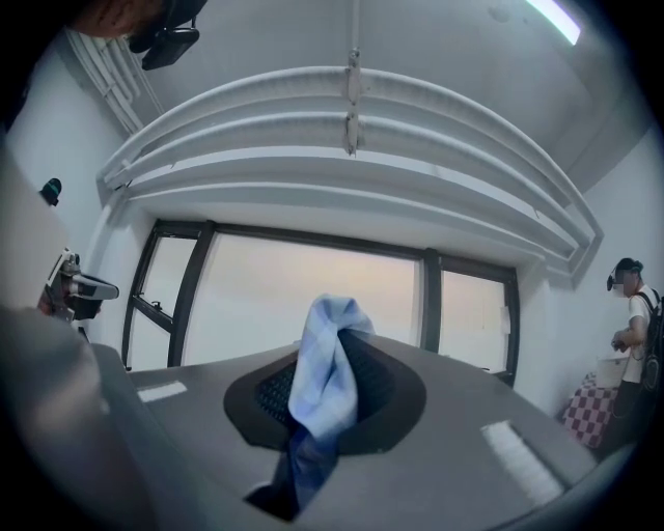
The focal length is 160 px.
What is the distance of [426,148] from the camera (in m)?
0.53

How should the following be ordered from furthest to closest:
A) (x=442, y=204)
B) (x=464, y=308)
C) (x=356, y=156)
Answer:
(x=464, y=308) > (x=442, y=204) > (x=356, y=156)

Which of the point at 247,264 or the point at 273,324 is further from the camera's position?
the point at 247,264

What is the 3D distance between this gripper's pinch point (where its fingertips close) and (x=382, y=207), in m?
0.78

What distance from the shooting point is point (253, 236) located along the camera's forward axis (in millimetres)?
1107

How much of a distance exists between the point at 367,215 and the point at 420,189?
0.37 m

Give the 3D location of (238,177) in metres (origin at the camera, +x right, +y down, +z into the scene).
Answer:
(-0.621, -0.569, 0.869)

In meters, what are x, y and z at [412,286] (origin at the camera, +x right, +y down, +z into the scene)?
(0.539, 0.154, 0.983)

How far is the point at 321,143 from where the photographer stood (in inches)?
23.94

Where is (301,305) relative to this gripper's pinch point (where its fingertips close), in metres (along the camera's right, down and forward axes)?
(-0.188, 0.210, 0.857)

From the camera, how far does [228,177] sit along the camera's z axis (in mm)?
873

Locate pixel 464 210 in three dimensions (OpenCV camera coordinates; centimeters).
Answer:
(81.6, -33.4, 77.4)

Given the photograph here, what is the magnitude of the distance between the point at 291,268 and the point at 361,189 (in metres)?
0.67

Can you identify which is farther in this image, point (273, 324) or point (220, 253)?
point (220, 253)

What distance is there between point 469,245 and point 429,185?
466 millimetres

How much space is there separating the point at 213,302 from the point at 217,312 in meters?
0.09

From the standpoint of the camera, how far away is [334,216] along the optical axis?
32.07 inches

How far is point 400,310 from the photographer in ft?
3.08

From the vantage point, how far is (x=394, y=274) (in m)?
1.01

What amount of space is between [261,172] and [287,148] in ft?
0.82

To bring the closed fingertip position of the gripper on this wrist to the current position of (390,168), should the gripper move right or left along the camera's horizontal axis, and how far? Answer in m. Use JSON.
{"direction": "right", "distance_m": 0.307}

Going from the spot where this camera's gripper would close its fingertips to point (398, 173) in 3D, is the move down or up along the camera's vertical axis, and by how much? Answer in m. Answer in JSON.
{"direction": "up", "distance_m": 0.529}

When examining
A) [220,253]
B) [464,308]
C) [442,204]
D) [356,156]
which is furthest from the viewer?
[220,253]

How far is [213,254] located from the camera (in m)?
1.09

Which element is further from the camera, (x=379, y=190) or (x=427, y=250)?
(x=427, y=250)

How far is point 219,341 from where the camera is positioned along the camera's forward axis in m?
0.89

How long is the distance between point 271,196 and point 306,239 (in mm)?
354
